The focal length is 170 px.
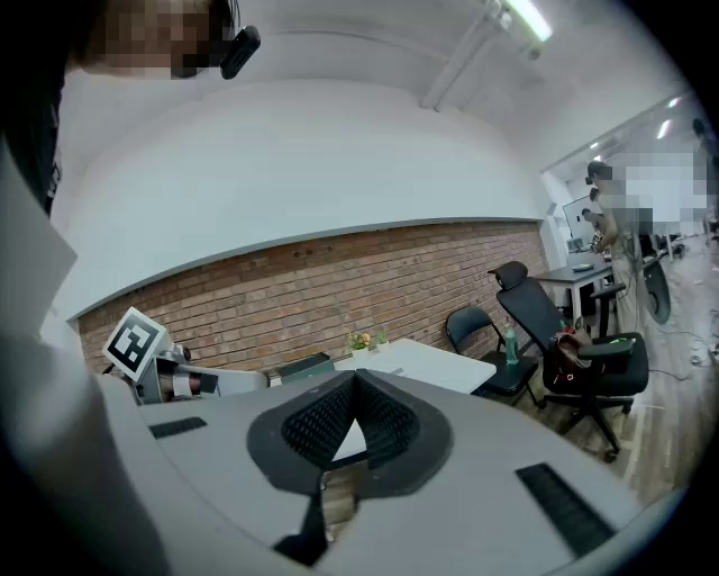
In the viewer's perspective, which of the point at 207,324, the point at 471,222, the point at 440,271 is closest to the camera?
the point at 207,324

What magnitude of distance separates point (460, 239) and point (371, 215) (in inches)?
33.03

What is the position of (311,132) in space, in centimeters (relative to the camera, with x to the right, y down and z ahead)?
(-31.3, -101.9, 87.7)

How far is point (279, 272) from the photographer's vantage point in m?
0.896

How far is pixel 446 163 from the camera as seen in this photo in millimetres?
1164

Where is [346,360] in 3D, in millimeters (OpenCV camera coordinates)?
(-68, 407, 879)

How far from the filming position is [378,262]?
3.423ft

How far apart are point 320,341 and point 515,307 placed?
1090 mm

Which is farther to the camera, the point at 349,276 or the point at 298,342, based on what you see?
the point at 349,276

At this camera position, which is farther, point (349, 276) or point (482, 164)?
point (482, 164)

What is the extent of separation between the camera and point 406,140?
108.9 centimetres

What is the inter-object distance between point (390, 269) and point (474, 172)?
135.1 centimetres

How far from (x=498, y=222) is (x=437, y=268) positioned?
1.136 m

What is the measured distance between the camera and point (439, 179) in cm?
110.5

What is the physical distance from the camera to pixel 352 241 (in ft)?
3.350

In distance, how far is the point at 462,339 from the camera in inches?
39.32

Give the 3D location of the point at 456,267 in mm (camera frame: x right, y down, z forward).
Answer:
(755, -144, 1204)

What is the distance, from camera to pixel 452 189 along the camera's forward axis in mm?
1124

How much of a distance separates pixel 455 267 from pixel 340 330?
969mm

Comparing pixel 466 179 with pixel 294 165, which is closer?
pixel 294 165

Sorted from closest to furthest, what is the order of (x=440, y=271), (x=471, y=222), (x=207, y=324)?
(x=207, y=324) < (x=440, y=271) < (x=471, y=222)

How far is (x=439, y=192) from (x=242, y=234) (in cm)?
129.4

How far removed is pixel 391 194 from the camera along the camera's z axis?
967 millimetres
